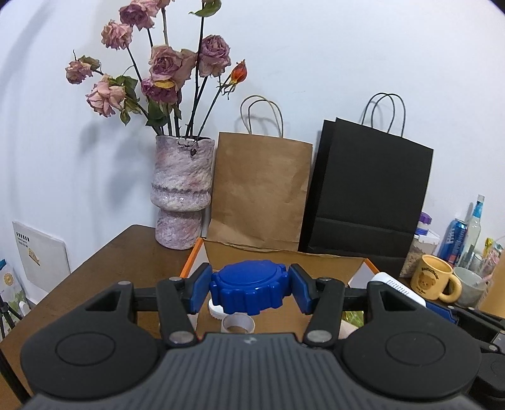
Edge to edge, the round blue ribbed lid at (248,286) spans 5cm.
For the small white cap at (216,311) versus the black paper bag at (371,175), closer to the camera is the small white cap.
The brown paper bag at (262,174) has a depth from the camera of 50cm.
